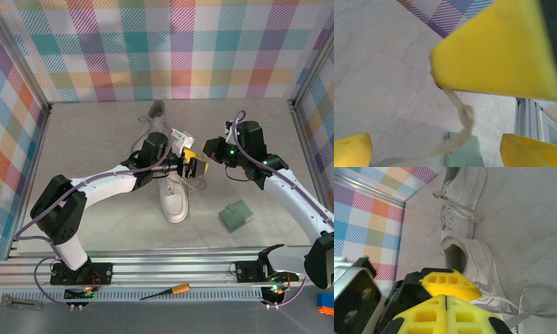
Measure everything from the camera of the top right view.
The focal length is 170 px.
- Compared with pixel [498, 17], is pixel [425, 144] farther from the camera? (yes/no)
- yes
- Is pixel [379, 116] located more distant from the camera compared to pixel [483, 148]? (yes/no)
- no
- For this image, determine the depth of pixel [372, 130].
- 10.4 in
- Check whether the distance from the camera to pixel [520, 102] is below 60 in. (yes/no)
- yes
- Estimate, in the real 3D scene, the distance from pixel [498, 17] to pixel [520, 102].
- 23.8 in
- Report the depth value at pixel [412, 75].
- 15.0 in
